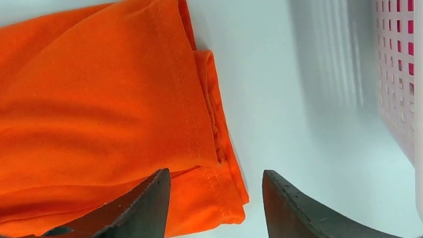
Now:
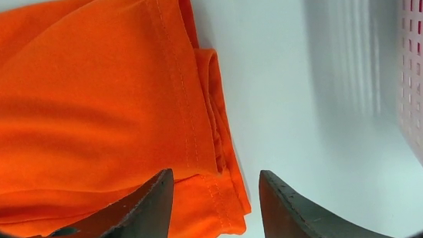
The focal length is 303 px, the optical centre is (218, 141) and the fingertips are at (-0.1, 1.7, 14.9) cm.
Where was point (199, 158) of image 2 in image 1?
[201, 150]
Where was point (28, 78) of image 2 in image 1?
[43, 81]
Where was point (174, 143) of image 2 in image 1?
[176, 137]
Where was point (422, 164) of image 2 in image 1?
[400, 146]
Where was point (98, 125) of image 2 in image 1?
[106, 122]
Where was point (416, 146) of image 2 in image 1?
[394, 130]
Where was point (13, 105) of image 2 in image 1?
[29, 106]
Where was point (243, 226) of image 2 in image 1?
[242, 215]
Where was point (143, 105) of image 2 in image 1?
[148, 102]
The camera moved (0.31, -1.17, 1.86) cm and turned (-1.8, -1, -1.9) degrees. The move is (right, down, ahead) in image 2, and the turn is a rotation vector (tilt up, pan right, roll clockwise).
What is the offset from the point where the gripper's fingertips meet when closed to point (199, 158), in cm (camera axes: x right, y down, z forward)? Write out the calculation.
Same point in image 1: (201, 150)
Lens distortion: small
Corrected for the turn = (201, 150) rotated by (1.8, 1, 1.9) degrees = (206, 140)
Shift in y = 140 - 158 = -18 px
Pixels from centre = 140 - 141 = -1 px
Depth = (focal length × move down - pixels from centre × move ahead) / shift = (303 × (-1.17) - (-1) × 1.86) / (-18) = (-354.51 - (-1.86)) / (-18) = -352.65 / (-18) = 19.6 cm
Right of the camera = (x - centre x) × depth / focal length = (199 - 218) × 19.6 / 303 = -1.2 cm
Down from the camera = (y - centre y) × depth / focal length = (158 - 141) × 19.6 / 303 = 1.1 cm
From the fingertips = (right, down, depth) - fingertips = (-1.2, 1.1, 19.6) - (-0.1, 1.7, 14.9) = (-1.1, -0.6, 4.7) cm
If I closed now, would that point be between the fingertips? no
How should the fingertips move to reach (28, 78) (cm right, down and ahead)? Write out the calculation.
Same point in image 1: (43, 81)
Lens distortion: small
Corrected for the turn = (43, 81) rotated by (1.8, 1, 1.9) degrees = (51, 66)
Shift in x = 51 - 28 = 23 px
Pixels from centre = 51 - 218 = -167 px
Depth = (focal length × move right - pixels from centre × move ahead) / shift = (303 × 0.31 - (-167) × 1.86) / 23 = (93.93 - (-310.62)) / 23 = 404.55 / 23 = 17.6 cm
Right of the camera = (x - centre x) × depth / focal length = (28 - 218) × 17.6 / 303 = -11.0 cm
Down from the camera = (y - centre y) × depth / focal length = (78 - 141) × 17.6 / 303 = -3.7 cm
From the fingertips = (right, down, depth) - fingertips = (-11.0, -3.7, 17.6) - (-0.1, 1.7, 14.9) = (-10.9, -5.4, 2.7) cm
If I closed now, would that point be between the fingertips? no
